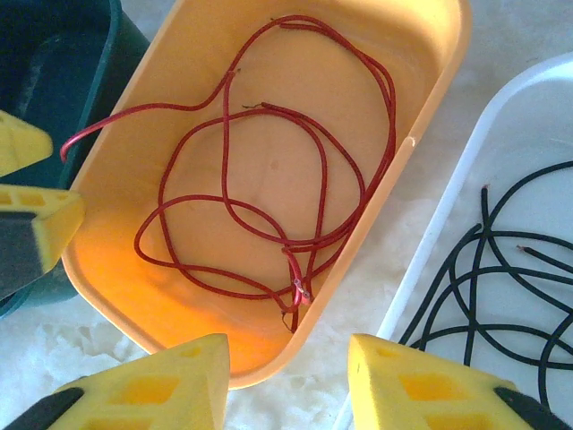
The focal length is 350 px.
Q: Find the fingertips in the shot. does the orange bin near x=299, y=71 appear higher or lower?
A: higher
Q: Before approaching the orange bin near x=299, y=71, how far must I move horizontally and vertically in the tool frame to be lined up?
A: right 0.9 centimeters, then up 5.8 centimeters
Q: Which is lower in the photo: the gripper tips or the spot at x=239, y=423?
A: the spot at x=239, y=423
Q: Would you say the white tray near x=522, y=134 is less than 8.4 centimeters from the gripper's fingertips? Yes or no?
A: no
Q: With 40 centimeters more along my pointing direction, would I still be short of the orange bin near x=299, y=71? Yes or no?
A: no
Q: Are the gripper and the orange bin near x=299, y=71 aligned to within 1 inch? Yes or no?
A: no
